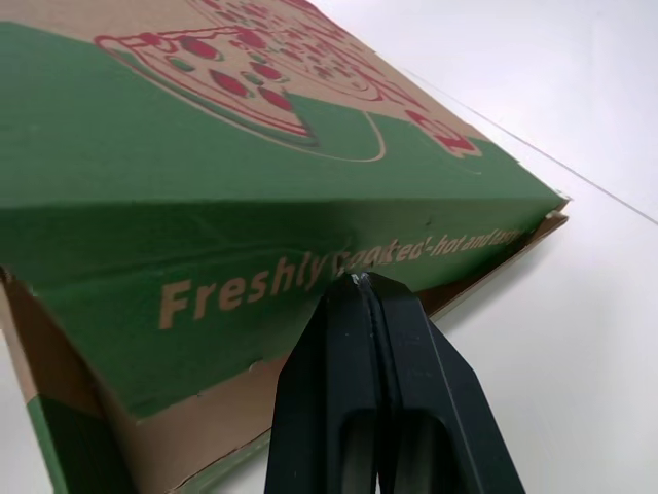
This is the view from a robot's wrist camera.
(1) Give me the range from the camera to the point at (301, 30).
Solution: roughly 6.9 inches
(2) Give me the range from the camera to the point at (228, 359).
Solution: roughly 3.6 inches
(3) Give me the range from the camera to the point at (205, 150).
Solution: roughly 2.6 inches
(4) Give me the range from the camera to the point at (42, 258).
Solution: roughly 1.9 inches
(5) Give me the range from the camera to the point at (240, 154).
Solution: roughly 2.8 inches
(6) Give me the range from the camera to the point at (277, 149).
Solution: roughly 3.1 inches
